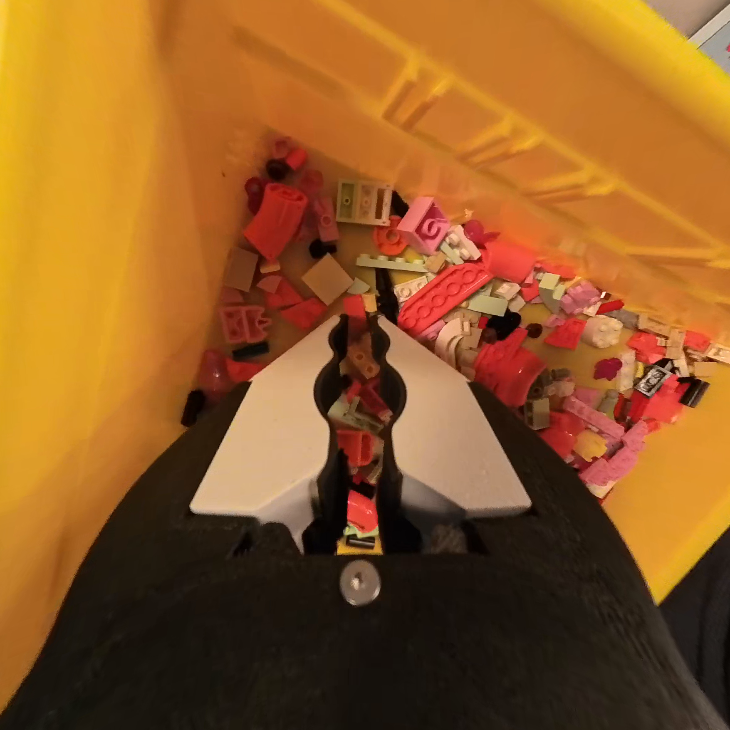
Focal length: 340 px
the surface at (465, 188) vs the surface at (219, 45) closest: The surface at (219, 45).
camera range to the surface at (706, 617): 0.30 meters.
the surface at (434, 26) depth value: 0.05 meters.
